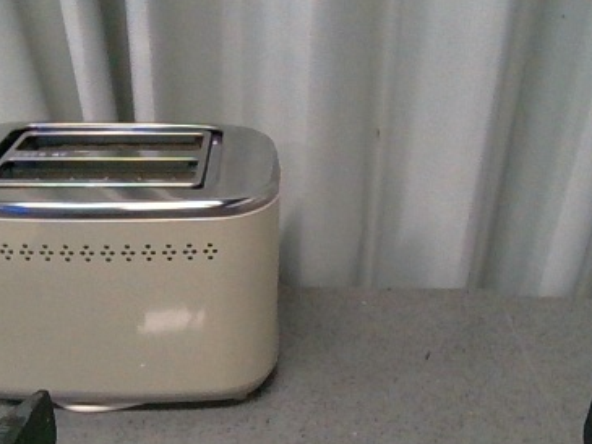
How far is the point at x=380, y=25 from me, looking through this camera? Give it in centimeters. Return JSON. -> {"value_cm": 59.3}
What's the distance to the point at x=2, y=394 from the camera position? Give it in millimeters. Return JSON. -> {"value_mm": 474}
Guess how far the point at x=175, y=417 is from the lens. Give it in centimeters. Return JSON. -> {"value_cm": 48.3}
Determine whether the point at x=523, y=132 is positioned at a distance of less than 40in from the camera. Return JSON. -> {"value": true}
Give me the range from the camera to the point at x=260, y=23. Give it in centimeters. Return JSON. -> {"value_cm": 58.8}
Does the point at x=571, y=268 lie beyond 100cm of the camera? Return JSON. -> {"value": false}
